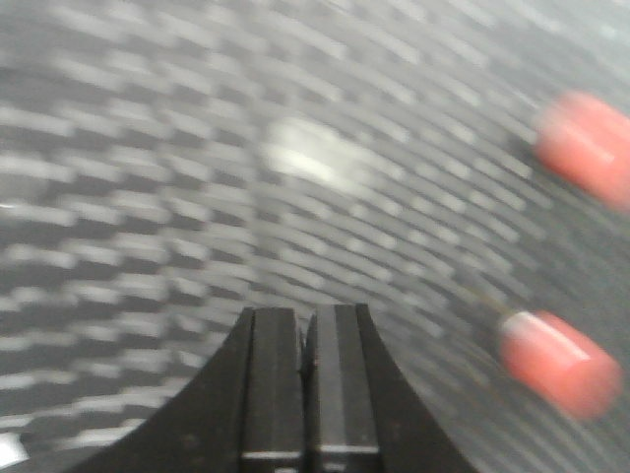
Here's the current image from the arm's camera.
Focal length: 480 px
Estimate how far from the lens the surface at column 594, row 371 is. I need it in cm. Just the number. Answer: 23.3
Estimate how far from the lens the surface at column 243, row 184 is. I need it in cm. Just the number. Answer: 19.1
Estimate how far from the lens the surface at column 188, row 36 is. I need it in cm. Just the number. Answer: 17.1
